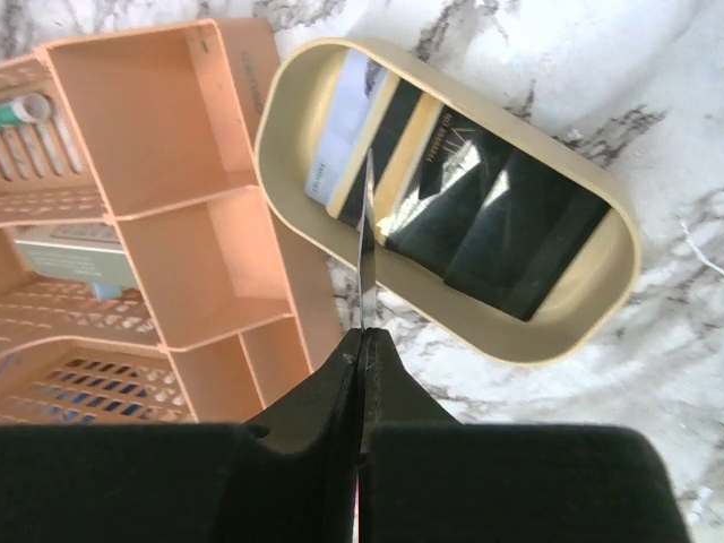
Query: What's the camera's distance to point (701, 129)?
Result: I'd say 8 inches.
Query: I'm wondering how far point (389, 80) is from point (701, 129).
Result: roughly 5 inches
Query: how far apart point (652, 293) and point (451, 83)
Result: Just about 6 inches.
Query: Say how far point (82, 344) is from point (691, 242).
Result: ~20 inches
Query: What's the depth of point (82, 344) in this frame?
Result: It's 19 inches away.
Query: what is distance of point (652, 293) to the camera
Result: Estimated at 9 inches.
